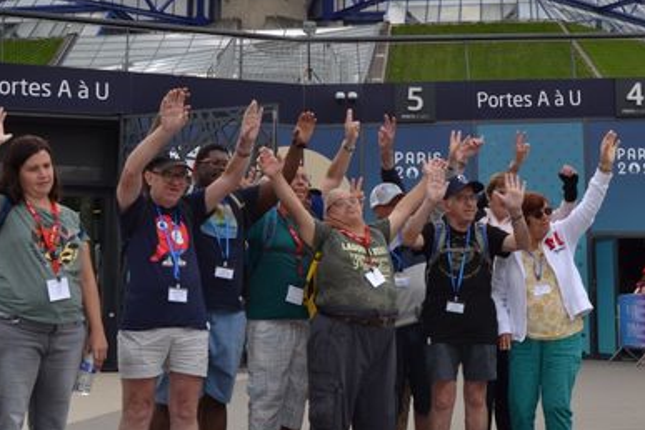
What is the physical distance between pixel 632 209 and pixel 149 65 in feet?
27.0

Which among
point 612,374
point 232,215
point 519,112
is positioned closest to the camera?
point 232,215

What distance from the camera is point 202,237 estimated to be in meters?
5.38

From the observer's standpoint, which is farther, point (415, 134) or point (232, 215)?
point (415, 134)

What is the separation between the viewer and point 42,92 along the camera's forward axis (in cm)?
1509

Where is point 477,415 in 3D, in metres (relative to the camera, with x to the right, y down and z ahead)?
(0.87, 1.12, 5.69)

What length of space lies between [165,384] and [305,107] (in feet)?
37.2

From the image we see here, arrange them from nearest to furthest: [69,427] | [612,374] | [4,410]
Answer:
1. [4,410]
2. [69,427]
3. [612,374]

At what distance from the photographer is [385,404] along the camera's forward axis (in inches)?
215

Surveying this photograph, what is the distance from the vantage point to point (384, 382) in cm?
548

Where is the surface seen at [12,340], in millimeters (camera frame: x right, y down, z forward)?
(-1321, 537, 4541)

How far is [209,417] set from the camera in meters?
5.64

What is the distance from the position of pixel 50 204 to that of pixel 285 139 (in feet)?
36.6

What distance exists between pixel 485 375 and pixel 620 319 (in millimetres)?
10793

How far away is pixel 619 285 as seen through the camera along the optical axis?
53.3 ft

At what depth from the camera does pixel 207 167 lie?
5.52m

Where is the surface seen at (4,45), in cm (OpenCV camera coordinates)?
(-468, -251, 1550)

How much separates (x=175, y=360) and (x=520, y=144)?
2.35 meters

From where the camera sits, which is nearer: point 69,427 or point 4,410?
point 4,410

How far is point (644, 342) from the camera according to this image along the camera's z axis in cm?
1506

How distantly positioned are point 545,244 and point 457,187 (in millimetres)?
595

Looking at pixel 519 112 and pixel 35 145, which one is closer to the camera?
pixel 35 145

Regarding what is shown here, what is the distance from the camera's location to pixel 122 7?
41.1 m
